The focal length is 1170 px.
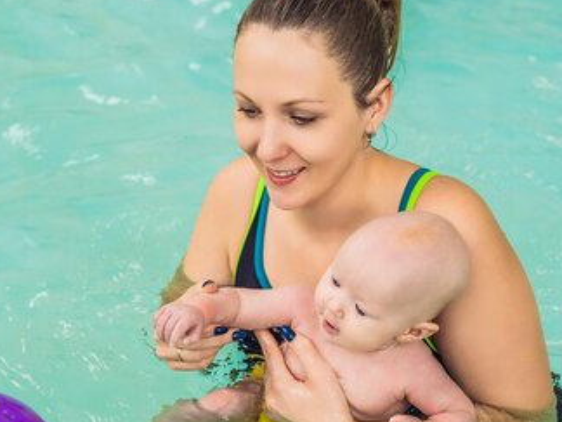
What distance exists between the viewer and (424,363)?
2886mm

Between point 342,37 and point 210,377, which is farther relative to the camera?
point 210,377

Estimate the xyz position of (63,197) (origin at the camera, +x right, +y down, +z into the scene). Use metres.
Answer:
(-0.93, -0.06, 4.97)

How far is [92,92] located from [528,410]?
3501 millimetres

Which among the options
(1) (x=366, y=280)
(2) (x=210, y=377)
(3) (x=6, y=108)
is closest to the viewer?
(1) (x=366, y=280)

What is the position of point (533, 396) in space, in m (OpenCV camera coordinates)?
(0.64, 0.47, 2.94)

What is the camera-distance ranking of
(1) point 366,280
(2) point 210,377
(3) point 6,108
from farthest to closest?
(3) point 6,108 > (2) point 210,377 > (1) point 366,280

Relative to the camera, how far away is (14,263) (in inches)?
178

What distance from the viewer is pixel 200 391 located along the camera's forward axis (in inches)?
148

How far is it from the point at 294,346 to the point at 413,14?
14.4 ft

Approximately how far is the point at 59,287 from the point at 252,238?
1.35 m

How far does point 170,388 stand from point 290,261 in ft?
2.82

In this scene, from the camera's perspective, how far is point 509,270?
9.34 ft

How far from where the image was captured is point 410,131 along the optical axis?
5.68 metres

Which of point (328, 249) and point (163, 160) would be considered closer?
point (328, 249)

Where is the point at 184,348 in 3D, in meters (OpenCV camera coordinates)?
(-0.24, 0.34, 2.85)

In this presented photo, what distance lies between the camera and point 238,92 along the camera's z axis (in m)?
2.80

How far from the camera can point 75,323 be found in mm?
4072

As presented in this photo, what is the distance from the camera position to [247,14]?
9.25ft

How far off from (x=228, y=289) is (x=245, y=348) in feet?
1.31

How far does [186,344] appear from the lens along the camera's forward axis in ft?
9.29

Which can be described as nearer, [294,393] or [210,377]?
[294,393]

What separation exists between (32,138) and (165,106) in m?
0.74
